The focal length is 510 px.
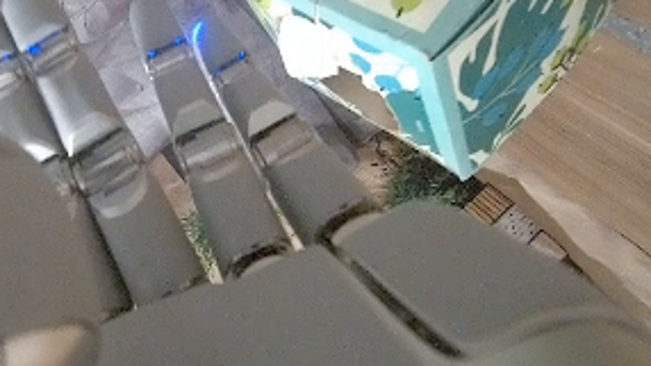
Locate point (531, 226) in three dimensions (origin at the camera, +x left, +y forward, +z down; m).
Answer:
(-0.184, 0.577, 0.037)

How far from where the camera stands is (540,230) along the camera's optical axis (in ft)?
1.890

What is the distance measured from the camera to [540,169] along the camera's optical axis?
57.0 cm

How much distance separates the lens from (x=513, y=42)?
0.221 meters

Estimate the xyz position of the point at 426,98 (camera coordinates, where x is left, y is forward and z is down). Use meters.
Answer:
(-0.035, 0.212, -0.030)

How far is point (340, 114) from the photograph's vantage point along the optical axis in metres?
0.626

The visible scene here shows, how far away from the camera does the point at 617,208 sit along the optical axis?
1.739 feet

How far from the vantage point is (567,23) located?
0.249m

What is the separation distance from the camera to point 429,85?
201mm

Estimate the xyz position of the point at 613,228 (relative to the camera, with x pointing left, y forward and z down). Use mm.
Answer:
(-246, 571, 36)

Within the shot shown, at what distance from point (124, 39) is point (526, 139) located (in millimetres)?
502

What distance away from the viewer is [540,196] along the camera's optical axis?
591mm

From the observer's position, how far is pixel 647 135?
0.413 m
